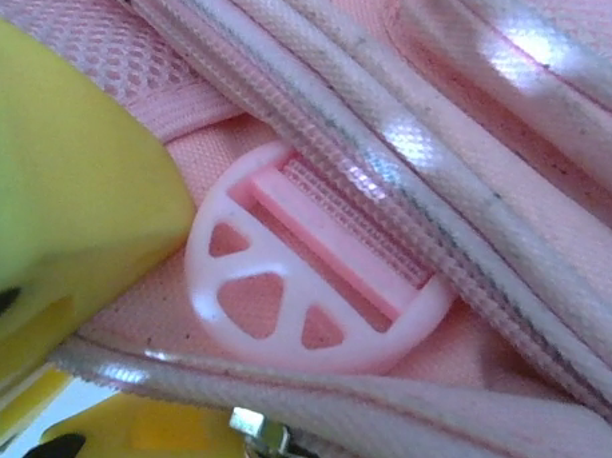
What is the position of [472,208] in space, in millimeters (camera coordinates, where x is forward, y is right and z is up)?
(72, 22, 3)

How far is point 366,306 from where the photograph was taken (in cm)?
7.4

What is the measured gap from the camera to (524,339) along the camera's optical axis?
0.072 meters

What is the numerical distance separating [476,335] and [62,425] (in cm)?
5.7

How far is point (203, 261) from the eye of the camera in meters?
0.072

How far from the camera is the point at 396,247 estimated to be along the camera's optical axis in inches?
2.96

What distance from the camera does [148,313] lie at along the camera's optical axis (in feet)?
0.227

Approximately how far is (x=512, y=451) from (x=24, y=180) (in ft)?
0.183

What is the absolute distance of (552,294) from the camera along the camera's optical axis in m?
0.070

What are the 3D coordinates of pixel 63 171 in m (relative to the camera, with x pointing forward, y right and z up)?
(0.049, -0.024, 0.006)

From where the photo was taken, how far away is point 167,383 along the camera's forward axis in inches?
2.57

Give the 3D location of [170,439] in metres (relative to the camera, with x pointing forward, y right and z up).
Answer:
(0.072, -0.019, -0.029)

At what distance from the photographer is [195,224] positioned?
2.88 inches

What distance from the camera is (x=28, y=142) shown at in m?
0.047
